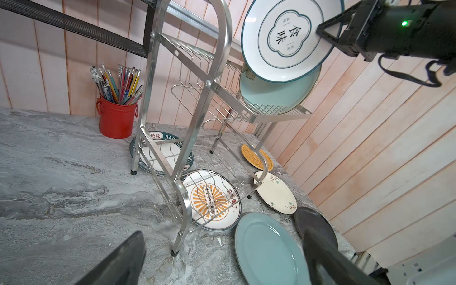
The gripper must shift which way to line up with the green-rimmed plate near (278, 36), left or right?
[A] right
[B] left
A
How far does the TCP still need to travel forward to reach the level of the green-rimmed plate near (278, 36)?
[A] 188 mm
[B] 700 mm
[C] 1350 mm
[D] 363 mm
D
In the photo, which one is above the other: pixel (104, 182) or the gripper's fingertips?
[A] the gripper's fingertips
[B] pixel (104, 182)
B
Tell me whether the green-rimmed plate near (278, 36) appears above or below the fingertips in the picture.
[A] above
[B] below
A
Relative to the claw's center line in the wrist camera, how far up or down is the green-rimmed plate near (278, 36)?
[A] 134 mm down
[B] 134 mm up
B
